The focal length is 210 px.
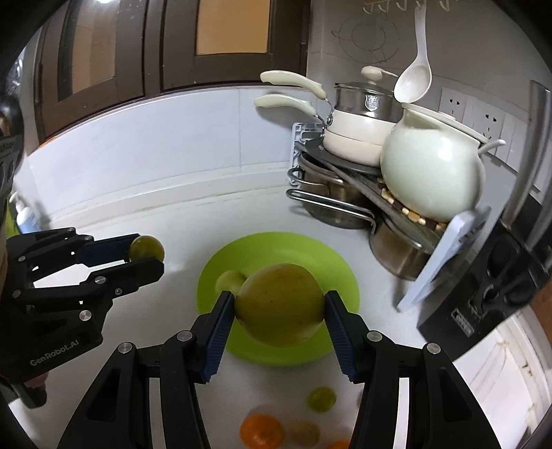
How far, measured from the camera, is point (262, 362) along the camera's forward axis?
0.200 m

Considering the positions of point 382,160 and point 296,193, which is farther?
point 296,193

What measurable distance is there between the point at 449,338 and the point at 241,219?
41.3 cm

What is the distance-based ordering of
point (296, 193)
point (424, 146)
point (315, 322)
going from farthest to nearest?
point (296, 193), point (424, 146), point (315, 322)

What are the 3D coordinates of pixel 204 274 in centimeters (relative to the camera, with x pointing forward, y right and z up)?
(28.6, -10.6, -5.3)

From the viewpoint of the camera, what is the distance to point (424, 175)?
18.8 cm

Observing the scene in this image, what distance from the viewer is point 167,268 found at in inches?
12.27

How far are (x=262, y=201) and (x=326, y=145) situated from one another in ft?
0.620

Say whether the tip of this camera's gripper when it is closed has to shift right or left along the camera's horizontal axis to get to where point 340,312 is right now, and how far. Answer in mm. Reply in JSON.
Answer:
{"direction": "right", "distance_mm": 27}

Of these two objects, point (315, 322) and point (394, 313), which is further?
point (394, 313)

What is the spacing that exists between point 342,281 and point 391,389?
255 millimetres

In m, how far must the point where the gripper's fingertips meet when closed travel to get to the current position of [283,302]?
0.029

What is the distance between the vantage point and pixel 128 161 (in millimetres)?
366

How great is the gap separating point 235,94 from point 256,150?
0.145 m

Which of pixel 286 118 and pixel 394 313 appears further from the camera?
pixel 286 118

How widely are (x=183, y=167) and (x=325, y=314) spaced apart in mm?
451

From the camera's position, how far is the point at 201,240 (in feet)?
1.208

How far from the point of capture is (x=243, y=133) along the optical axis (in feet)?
1.417

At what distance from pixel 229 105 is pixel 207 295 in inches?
14.71

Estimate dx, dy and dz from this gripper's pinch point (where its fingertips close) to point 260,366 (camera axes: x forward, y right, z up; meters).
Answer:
(0.082, -0.022, -0.111)

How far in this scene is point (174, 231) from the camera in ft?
1.259

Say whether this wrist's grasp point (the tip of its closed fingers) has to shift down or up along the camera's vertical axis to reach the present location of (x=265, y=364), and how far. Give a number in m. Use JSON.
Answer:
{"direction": "down", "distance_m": 0.109}

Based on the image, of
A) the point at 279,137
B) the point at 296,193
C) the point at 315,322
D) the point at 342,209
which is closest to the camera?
the point at 315,322

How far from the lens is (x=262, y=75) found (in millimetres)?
316

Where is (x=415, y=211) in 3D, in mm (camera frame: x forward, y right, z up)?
(228, 170, 33)

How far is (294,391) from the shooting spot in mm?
189

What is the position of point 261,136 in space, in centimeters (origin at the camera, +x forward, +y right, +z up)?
(45.0, -4.1, 23.2)
